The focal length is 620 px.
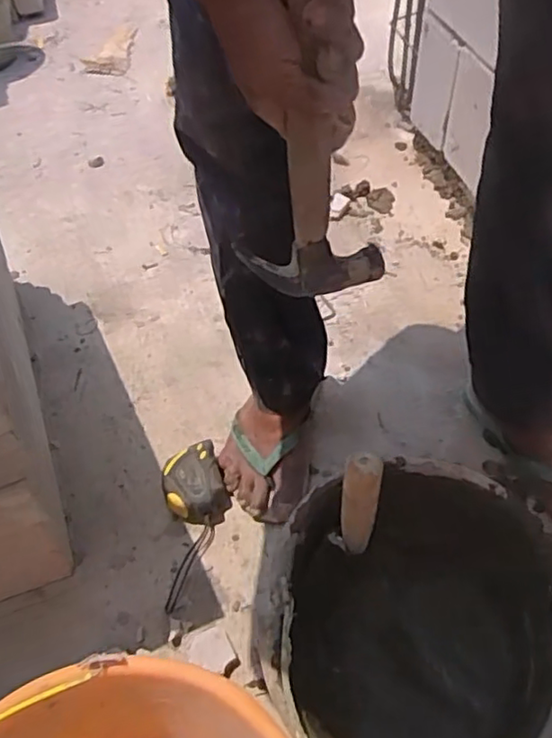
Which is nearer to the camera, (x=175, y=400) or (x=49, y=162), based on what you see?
(x=175, y=400)

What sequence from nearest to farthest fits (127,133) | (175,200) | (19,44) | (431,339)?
(431,339) < (175,200) < (127,133) < (19,44)

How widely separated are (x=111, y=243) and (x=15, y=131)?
0.487 m

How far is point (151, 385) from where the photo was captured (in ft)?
3.037

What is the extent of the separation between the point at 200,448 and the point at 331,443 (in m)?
0.180

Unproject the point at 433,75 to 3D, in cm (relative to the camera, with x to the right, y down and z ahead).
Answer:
(27.4, -51.3, 116.0)

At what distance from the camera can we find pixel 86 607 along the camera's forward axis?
0.696 meters

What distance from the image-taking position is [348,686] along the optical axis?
1.881 feet

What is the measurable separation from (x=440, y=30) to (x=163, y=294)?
0.644 m

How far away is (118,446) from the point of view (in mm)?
854

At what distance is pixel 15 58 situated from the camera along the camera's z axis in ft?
5.017

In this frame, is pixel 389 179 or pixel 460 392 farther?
pixel 389 179

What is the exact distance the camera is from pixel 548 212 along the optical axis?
55.6 centimetres

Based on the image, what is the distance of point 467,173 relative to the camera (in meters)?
1.137

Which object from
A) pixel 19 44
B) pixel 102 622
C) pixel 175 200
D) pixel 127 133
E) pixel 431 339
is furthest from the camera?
pixel 19 44

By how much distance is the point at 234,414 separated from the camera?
888 millimetres

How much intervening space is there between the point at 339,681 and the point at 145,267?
0.758 metres

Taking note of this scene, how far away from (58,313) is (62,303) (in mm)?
23

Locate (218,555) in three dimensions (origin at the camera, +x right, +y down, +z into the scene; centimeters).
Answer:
(-7.3, 23.4, 74.7)

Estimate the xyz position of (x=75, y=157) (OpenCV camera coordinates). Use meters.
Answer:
(-0.422, -0.433, 1.302)

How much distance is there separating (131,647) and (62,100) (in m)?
1.330

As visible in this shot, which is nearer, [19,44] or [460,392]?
[460,392]

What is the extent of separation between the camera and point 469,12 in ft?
3.419
